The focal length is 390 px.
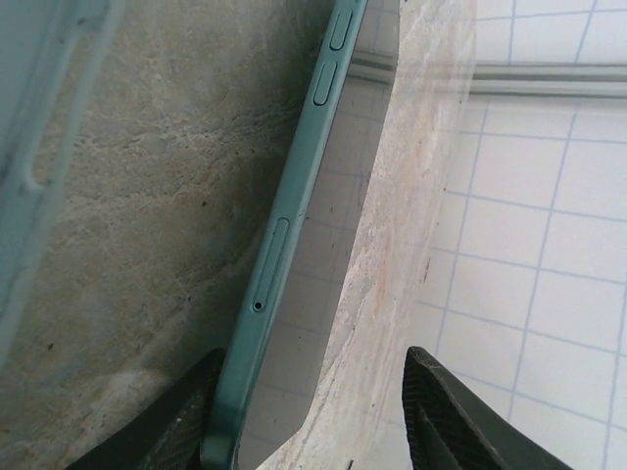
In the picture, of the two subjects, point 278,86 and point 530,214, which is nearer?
point 278,86

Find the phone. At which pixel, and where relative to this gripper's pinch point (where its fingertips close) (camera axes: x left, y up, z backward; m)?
[285, 246], offset (0.007, 0.031, 0.013)

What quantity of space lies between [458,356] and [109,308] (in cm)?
44.6

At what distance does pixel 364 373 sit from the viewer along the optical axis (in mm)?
253

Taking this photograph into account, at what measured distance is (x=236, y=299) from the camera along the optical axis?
0.105 meters

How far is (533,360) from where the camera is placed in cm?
41.6

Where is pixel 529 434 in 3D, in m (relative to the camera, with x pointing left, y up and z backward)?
(-0.230, -0.209, -0.402)

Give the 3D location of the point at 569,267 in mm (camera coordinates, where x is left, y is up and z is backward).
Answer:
(-288, -35, -426)

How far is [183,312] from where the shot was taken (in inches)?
3.43

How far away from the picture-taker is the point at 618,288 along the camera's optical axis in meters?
0.405

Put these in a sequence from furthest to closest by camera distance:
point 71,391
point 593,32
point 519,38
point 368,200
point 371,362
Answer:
point 519,38, point 593,32, point 371,362, point 368,200, point 71,391

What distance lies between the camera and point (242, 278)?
106 mm

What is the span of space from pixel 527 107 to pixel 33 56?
55.0 centimetres

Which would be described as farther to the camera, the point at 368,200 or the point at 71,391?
the point at 368,200

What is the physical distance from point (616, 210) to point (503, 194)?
117 millimetres

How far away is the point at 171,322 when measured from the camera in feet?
0.276

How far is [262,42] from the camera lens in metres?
0.094

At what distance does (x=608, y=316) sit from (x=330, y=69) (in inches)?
17.97
